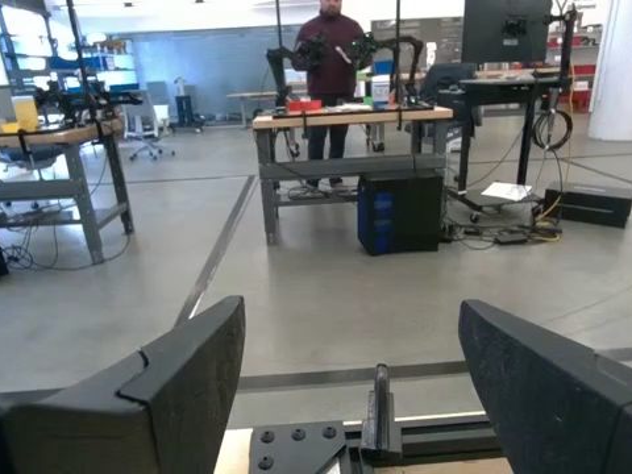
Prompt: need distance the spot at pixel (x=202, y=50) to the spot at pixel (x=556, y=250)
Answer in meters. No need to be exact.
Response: 3.9 metres

